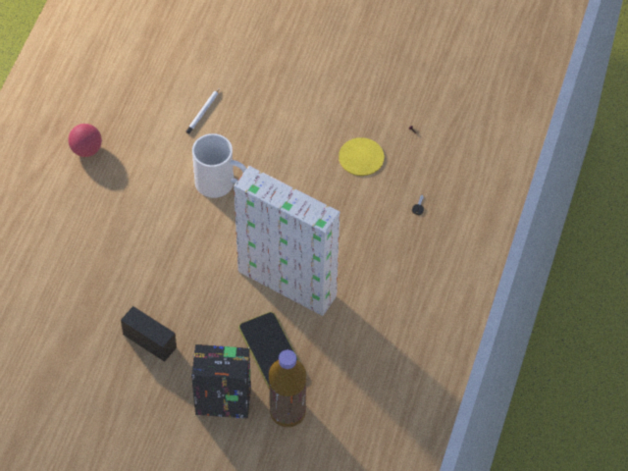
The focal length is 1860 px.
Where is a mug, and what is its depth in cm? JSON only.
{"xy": [214, 165], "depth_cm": 356.8}
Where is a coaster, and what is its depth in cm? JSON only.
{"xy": [361, 156], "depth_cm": 370.8}
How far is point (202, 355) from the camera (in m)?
3.294
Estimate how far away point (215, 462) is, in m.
3.352
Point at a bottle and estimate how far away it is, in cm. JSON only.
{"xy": [287, 391], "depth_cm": 327.1}
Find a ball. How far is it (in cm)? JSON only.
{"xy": [84, 139], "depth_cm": 365.5}
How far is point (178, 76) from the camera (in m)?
3.817
